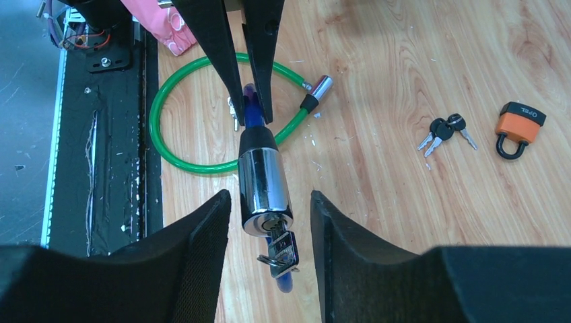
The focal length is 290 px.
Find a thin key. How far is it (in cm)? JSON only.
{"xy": [445, 130], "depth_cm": 37.7}
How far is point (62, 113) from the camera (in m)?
0.43
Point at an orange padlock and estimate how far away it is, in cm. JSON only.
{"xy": [522, 119], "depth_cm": 36.6}
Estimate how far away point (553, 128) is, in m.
0.38
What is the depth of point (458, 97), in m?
0.40
